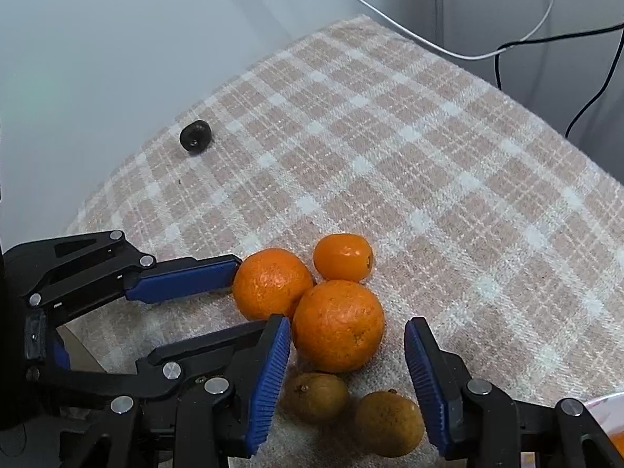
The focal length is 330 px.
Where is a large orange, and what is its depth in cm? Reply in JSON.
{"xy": [340, 322], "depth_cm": 12.2}
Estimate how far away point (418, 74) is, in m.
0.21
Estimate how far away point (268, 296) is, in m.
0.14
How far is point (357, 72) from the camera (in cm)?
22.7
